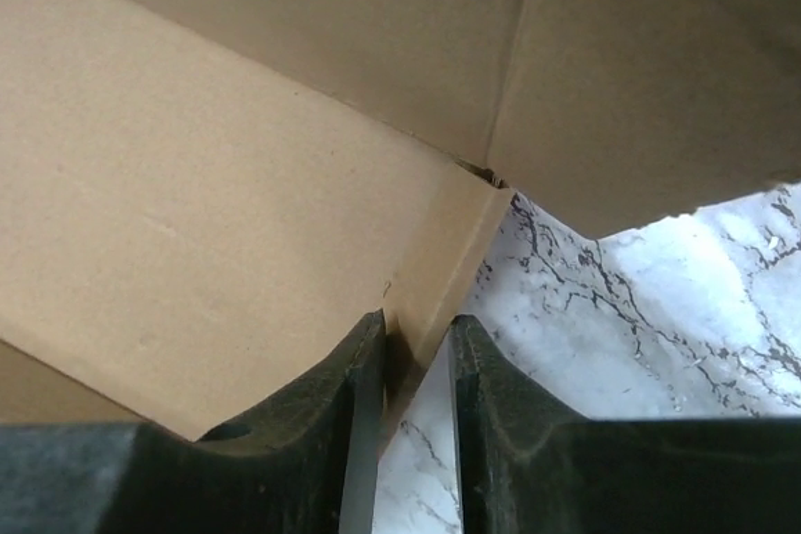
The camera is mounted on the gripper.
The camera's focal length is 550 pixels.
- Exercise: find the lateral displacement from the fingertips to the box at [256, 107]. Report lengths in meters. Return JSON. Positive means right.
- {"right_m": -0.050}
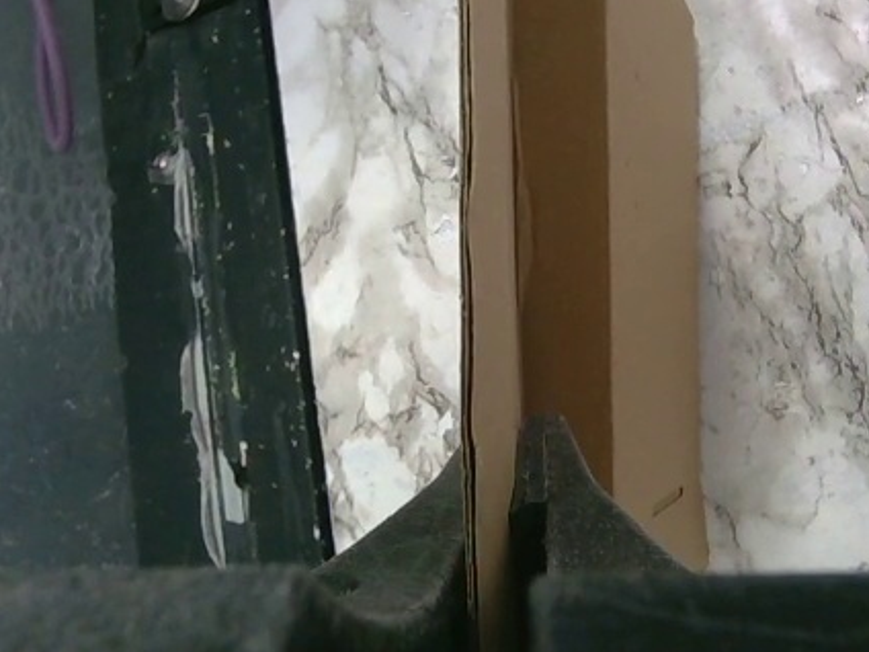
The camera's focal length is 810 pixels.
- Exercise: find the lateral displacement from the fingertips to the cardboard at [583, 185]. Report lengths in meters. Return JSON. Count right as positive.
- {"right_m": 0.014}
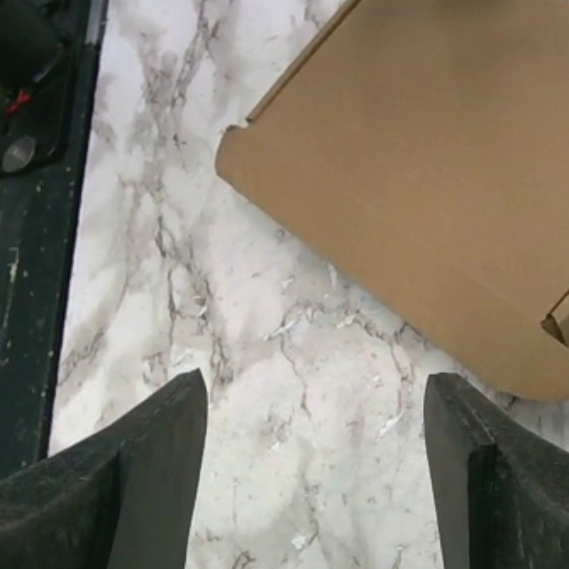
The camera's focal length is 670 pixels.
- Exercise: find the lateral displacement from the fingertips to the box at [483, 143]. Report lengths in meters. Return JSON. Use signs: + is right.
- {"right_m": 0.069}
